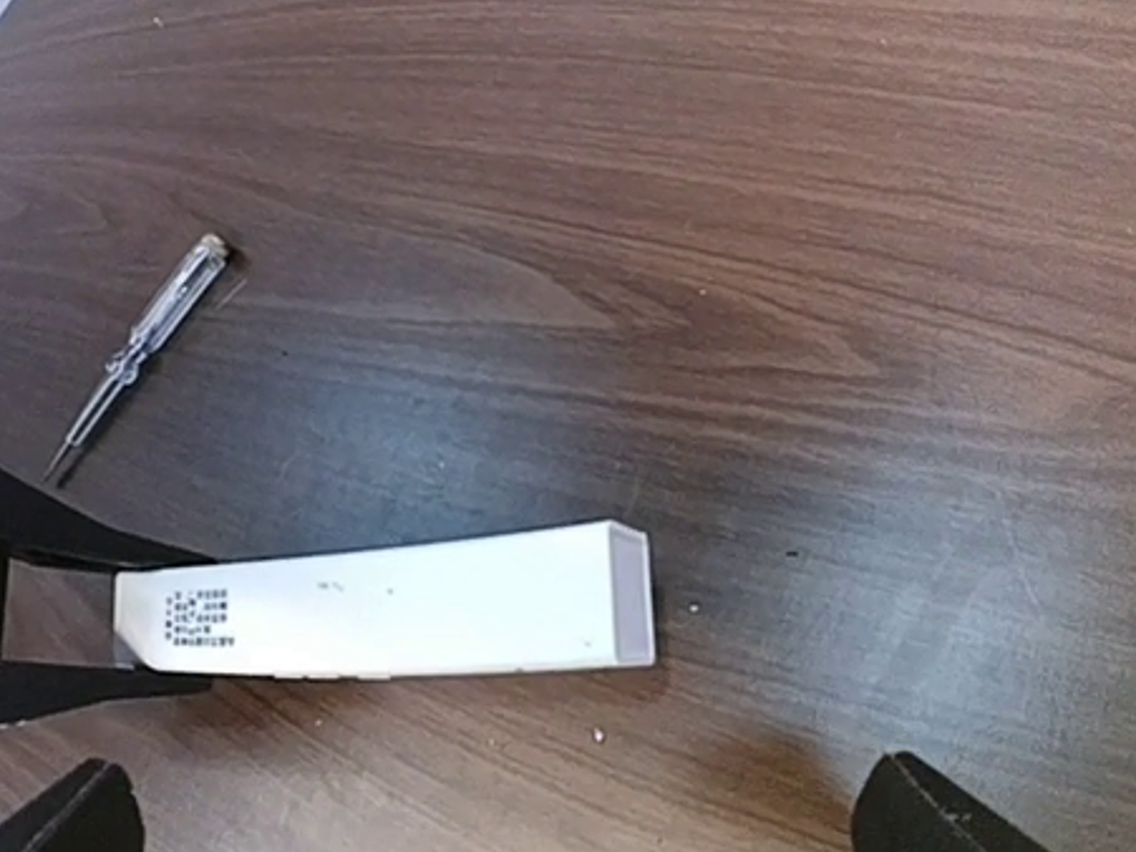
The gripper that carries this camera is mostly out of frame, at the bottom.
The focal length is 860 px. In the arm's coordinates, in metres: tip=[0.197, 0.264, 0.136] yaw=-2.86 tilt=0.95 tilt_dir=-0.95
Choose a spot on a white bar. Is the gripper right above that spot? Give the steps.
White bar: pixel (542, 598)
Spot straight below the gripper: (711, 779)
Error right in the picture ≈ -0.017 m
Error up in the picture ≈ 0.039 m
Picture right, in the arm's axes = (cos(yaw), sin(yaw)) = (cos(-2.86), sin(-2.86)) = (-0.961, -0.278)
Picture up, in the arm's axes = (-sin(yaw), cos(yaw)) = (0.278, -0.961)
Move = error right · picture right + error up · picture up = -0.017 · (-0.961, -0.278) + 0.039 · (0.278, -0.961) = (0.027, -0.033) m
Target = tip + move = (0.197, 0.264) + (0.027, -0.033) = (0.224, 0.231) m
Distance to move = √(0.027² + (-0.033)²) = 0.043 m
Lined up (within 0.02 m)? 0.043 ≥ 0.02, so no
